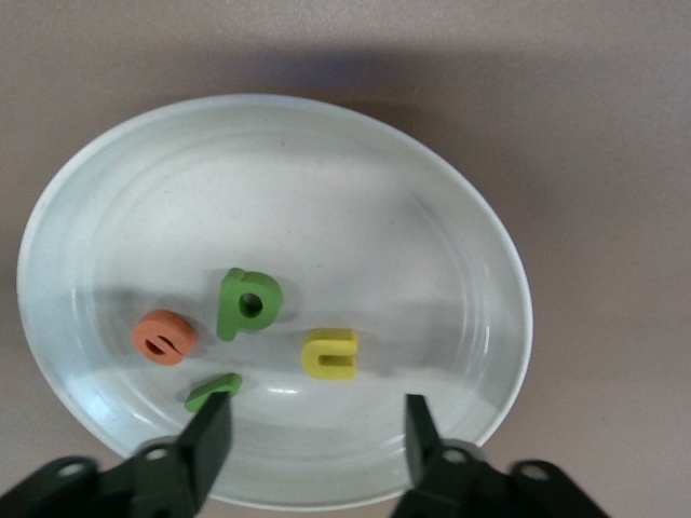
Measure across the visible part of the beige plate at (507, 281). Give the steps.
True size ≈ 19.1 cm
Edge pixels: (42, 193), (510, 408)
Size in the image = √((510 − 42)² + (408 − 193)²) = 515 px
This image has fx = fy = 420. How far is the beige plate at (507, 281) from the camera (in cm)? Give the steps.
Distance from the camera = focal length × true size ÷ size in the image = 420 × 19.1 ÷ 515 = 15.6 cm
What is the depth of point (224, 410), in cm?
14.6
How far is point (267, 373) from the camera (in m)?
0.198
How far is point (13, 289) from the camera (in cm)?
19.0
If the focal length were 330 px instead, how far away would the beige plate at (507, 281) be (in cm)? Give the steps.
Distance from the camera = focal length × true size ÷ size in the image = 330 × 19.1 ÷ 515 = 12.2 cm
